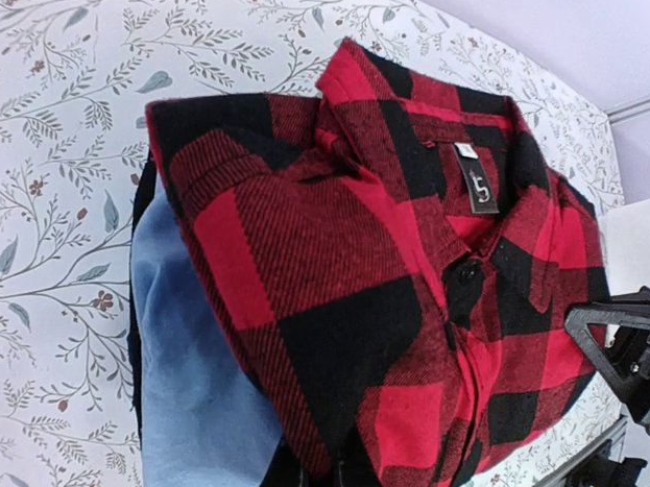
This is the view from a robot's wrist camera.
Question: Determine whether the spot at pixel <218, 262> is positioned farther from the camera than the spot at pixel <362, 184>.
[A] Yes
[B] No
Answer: B

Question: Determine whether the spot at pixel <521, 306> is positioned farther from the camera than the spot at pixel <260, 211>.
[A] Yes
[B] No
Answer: A

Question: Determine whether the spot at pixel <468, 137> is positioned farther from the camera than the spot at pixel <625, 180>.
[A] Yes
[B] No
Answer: B

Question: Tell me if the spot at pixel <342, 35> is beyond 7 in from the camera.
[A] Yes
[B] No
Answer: A

